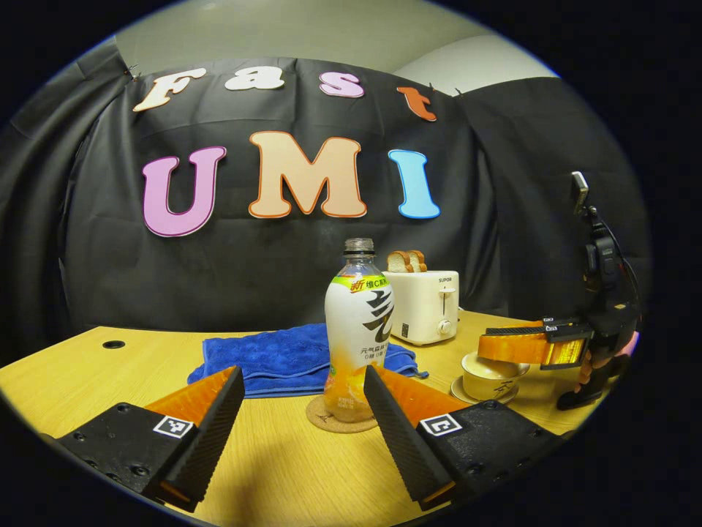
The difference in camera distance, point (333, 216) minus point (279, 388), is 439mm.
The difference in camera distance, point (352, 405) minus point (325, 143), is -508mm.
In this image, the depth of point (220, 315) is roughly 572mm.
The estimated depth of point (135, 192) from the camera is 450mm.
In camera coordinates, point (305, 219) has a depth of 662mm.
